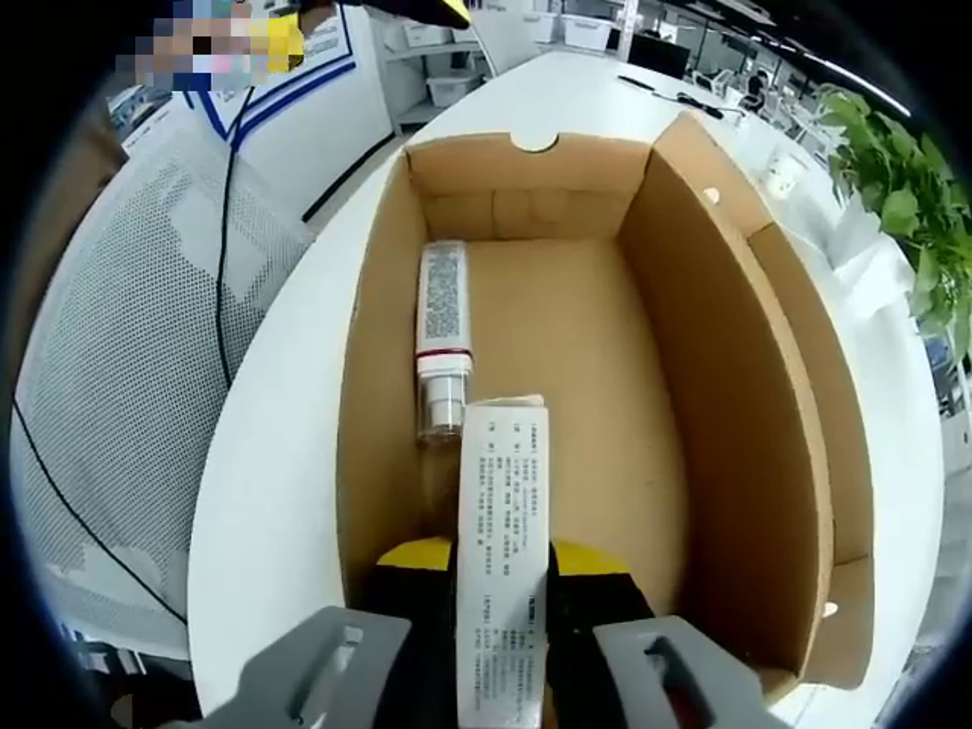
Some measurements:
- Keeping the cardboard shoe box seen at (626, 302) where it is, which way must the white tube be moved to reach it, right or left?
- Right.
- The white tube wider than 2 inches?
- No.
